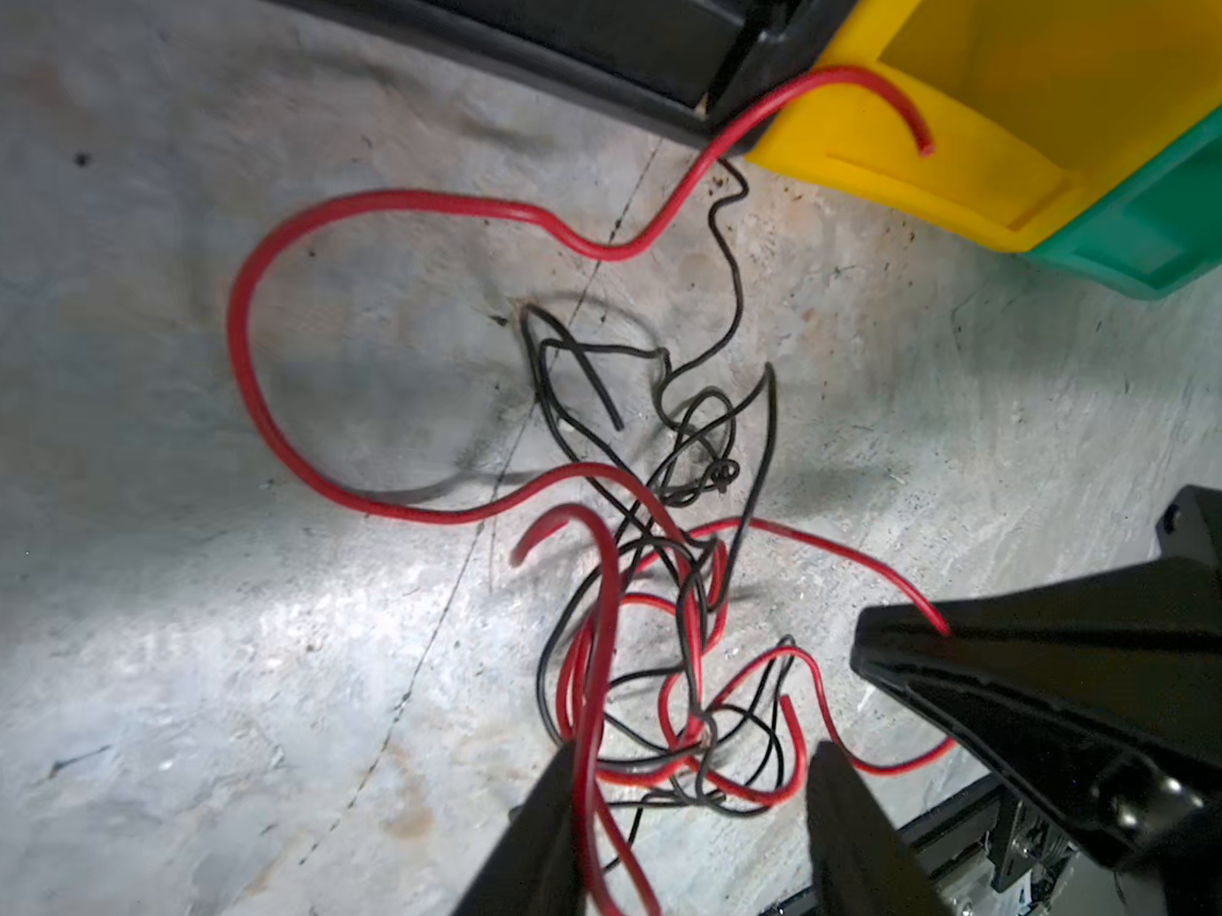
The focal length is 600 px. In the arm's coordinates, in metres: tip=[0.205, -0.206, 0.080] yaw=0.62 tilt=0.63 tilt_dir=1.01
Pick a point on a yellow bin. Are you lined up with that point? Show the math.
Yellow bin: pixel (1062, 6)
Going straight down, the gripper lands at: (527, 576)
Error right in the image: about 0.162 m
Error up in the image: about 0.146 m
Image right, in the arm's axes = (cos(yaw), sin(yaw)) = (cos(0.62), sin(0.62)) = (0.814, 0.581)
Image up, in the arm's axes = (-sin(yaw), cos(yaw)) = (-0.581, 0.814)
Move = error right * image right + error up * image up = 0.162 * (0.814, 0.581) + 0.146 * (-0.581, 0.814) = (0.047, 0.213) m
Target = tip + move = (0.205, -0.206) + (0.047, 0.213) = (0.252, 0.007) m
Length of the move = sqrt(0.047^2 + 0.213^2) = 0.218 m
Lined up (within 0.02 m)? 0.218 >= 0.02, so no
